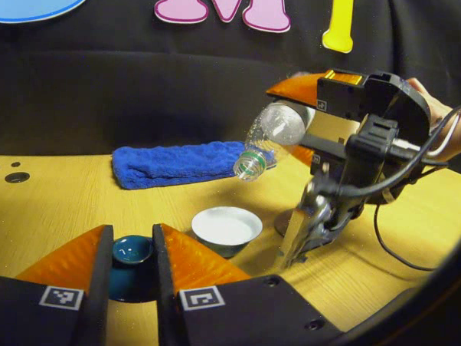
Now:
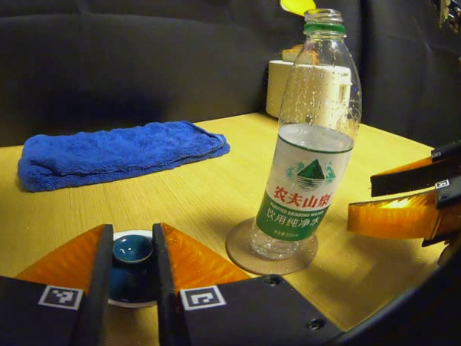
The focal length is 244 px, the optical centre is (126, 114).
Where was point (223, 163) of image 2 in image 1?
[273, 173]
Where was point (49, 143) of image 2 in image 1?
[136, 153]
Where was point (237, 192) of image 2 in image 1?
[283, 197]
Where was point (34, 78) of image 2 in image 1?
[128, 101]
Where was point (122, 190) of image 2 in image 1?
[198, 191]
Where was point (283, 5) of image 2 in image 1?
[325, 43]
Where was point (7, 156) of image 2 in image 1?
[96, 162]
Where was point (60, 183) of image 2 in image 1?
[152, 183]
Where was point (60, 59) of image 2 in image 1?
[151, 87]
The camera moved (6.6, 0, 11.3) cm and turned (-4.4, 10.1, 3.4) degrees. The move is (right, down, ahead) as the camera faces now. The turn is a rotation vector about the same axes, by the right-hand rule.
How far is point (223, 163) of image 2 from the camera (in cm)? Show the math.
Match in image 1: (273, 173)
Lens distortion: too large to triangulate
Estimated depth ~ 35.3 cm
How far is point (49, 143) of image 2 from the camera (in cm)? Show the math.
Match in image 1: (136, 153)
Lens distortion: too large to triangulate
Estimated depth ~ 40.7 cm
